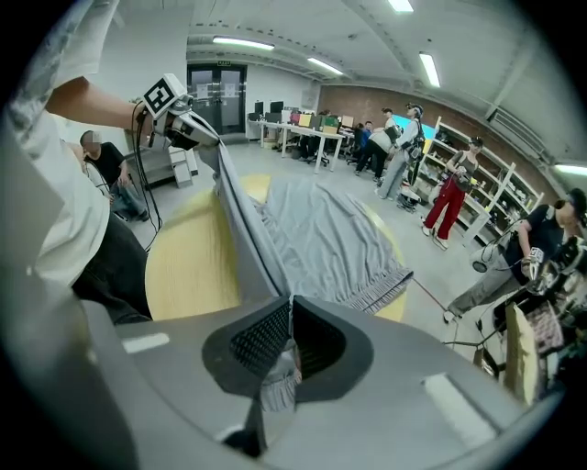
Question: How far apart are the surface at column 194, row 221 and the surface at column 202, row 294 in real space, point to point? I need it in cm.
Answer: 19.2 cm

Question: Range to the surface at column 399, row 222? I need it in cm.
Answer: 173.2 cm

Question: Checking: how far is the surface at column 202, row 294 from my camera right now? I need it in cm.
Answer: 19.0 cm

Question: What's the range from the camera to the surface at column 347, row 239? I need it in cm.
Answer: 29.7 cm

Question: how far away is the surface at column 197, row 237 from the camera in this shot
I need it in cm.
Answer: 27.0 cm

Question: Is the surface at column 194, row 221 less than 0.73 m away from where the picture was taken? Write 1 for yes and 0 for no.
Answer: 1

